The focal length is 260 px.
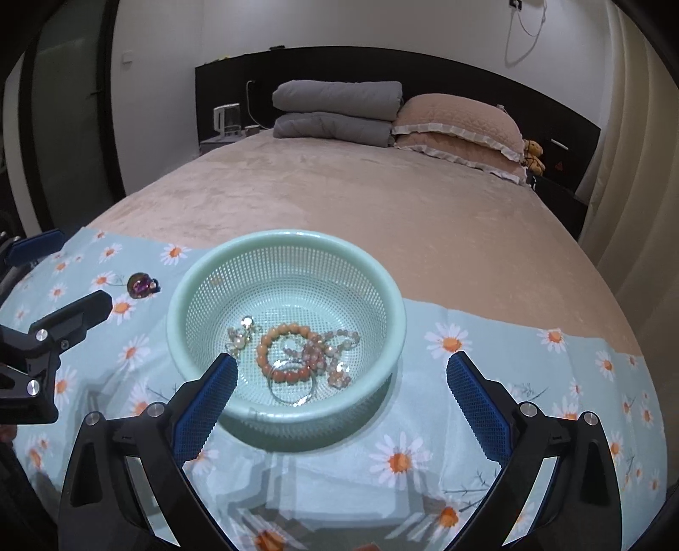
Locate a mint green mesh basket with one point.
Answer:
(284, 240)

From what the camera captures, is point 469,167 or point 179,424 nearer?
point 179,424

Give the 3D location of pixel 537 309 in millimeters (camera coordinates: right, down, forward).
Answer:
(316, 44, 323)

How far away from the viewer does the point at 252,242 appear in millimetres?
271

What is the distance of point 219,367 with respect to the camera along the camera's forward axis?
9.5cm

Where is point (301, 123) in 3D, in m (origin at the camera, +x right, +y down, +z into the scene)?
(-0.175, -0.773, 1.092)

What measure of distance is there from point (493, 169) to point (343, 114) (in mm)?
749

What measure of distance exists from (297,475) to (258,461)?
35mm

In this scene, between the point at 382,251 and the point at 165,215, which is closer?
the point at 382,251

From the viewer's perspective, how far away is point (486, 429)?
2.73 inches

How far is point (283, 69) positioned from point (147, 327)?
1770 mm

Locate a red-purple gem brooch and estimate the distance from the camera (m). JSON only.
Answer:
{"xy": [141, 285], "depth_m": 0.297}

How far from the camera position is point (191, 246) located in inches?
14.99

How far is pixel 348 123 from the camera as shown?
105.6 centimetres

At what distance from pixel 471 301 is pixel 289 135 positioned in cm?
118.7

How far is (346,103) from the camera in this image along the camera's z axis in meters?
0.996

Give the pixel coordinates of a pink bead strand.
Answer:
[335, 343]

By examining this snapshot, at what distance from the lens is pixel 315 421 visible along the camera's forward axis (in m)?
0.148

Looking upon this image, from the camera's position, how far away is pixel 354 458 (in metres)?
0.184

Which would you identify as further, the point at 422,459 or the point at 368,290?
the point at 368,290

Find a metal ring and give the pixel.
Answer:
(293, 392)

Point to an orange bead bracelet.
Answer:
(289, 352)

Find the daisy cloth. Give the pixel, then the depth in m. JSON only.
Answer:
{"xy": [509, 382], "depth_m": 0.232}
